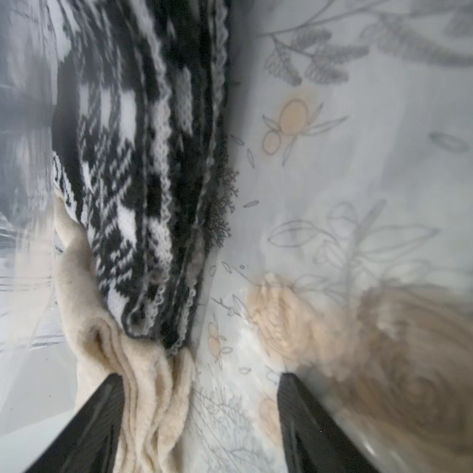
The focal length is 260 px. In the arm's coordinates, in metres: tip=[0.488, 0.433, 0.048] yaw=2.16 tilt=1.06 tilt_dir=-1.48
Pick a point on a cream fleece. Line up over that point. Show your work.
Cream fleece: at (112, 335)
Going straight down, the gripper lands at: (259, 366)
Offset right in the image ≈ -0.056 m
Offset up in the image ≈ 0.003 m
Image right, in the arm's axes = (cos(yaw), sin(yaw)) = (cos(2.16), sin(2.16)) = (-0.556, 0.831)
Image up, in the arm's axes = (-sin(yaw), cos(yaw)) = (-0.831, -0.556)
Move = offset right × image right + offset up × image up = -0.056 × (-0.556, 0.831) + 0.003 × (-0.831, -0.556) = (0.029, -0.048) m
Goal = tip + move = (0.488, 0.433) + (0.029, -0.048) = (0.517, 0.385) m
Length of the move = √(0.029² + (-0.048)²) = 0.056 m
Lined up before the move (within 0.02 m)? 0.056 ≥ 0.02, so no
